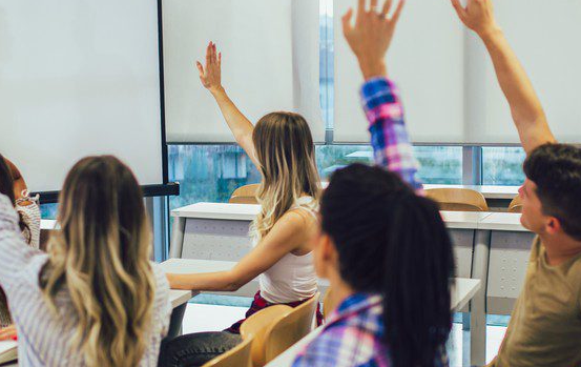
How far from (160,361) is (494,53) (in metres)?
1.42

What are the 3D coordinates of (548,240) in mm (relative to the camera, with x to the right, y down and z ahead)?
(608, 135, 2148)

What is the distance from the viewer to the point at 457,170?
237 inches

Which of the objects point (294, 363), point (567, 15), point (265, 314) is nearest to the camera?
point (294, 363)

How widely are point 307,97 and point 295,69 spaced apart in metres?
0.20

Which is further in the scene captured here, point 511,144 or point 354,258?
point 511,144

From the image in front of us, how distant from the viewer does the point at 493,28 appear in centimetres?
236

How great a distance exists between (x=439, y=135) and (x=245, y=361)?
378cm

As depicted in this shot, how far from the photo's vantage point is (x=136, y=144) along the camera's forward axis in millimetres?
5741

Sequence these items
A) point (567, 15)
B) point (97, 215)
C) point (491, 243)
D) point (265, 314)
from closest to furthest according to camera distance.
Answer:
point (97, 215)
point (265, 314)
point (491, 243)
point (567, 15)

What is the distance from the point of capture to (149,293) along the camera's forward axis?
6.19 feet

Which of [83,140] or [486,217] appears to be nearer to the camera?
[486,217]

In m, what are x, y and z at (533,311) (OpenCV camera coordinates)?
(0.58, 0.31, 2.16)

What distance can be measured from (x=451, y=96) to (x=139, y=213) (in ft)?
13.7

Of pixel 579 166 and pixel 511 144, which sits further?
pixel 511 144

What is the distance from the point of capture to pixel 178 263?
3.60 m

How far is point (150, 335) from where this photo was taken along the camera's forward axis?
1951 mm

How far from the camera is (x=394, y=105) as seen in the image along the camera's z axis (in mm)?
1858

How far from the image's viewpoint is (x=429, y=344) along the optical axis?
133 centimetres

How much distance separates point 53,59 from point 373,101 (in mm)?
4123

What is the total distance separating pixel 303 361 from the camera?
133 centimetres

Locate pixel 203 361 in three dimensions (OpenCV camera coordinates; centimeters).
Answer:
(-27, 56, 278)

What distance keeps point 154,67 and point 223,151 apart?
38.4 inches
